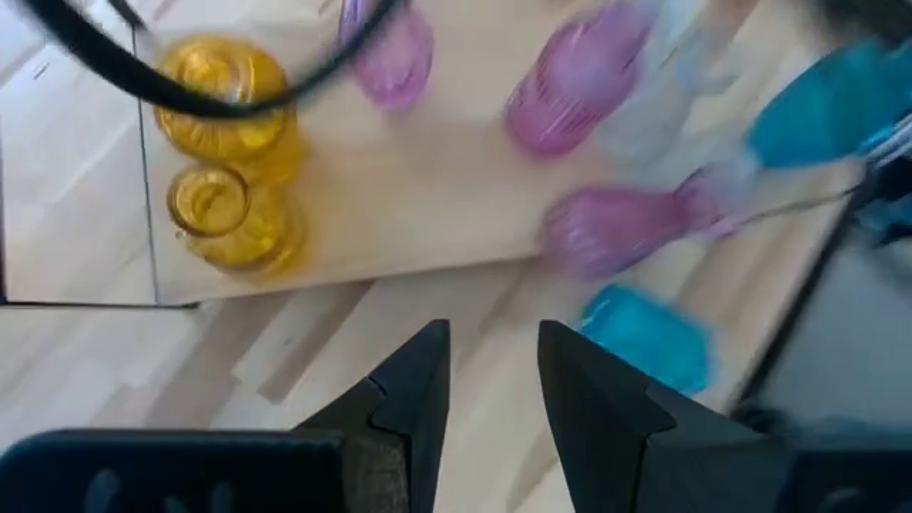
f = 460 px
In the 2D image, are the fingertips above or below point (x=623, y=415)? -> In the 2D image, the fingertips are above point (x=623, y=415).
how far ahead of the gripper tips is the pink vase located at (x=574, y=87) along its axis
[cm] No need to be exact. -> About 20 centimeters.
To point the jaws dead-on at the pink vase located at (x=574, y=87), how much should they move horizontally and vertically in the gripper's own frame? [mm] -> Move 58 millimeters right and 59 millimeters up.
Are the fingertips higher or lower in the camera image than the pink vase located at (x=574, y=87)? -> In the camera image, the fingertips appear lower than the pink vase located at (x=574, y=87).
